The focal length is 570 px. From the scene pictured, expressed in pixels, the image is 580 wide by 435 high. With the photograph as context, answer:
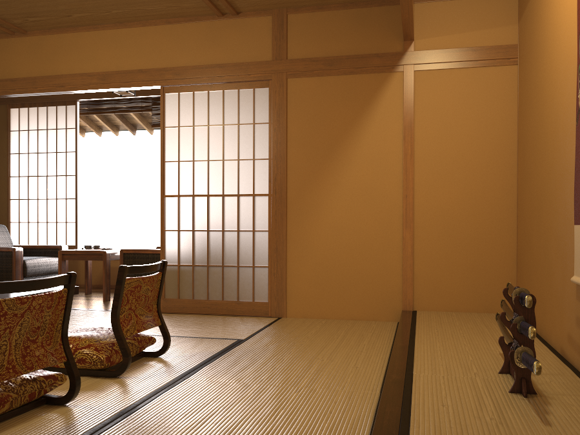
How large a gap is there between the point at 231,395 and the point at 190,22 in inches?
136

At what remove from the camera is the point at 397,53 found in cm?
445

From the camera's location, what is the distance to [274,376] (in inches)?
110

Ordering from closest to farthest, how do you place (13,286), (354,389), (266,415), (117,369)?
1. (13,286)
2. (266,415)
3. (354,389)
4. (117,369)

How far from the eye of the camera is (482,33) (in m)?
4.33

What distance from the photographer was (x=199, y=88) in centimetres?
485

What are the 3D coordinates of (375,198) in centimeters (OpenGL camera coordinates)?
(67, 15, -448)

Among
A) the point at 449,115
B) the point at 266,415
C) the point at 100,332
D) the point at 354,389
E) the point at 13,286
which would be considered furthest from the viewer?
the point at 449,115

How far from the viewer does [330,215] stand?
455 cm

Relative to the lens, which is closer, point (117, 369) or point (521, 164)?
point (117, 369)

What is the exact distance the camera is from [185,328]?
4.08 m

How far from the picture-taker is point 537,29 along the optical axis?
11.7ft

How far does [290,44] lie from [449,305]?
2415 mm

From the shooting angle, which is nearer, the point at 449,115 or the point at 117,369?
the point at 117,369

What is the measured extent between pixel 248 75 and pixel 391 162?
138cm

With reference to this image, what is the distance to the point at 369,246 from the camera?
4.48 meters

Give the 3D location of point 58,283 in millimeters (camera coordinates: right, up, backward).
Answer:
(-901, -256, -2214)

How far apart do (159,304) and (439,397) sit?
167 centimetres

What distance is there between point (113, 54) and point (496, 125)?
3236 millimetres

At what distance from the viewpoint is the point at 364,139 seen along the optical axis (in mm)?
4507

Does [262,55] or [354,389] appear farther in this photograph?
[262,55]

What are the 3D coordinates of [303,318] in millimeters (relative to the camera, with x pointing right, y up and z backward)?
(109, -812, -4564)

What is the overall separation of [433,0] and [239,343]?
2.93 metres
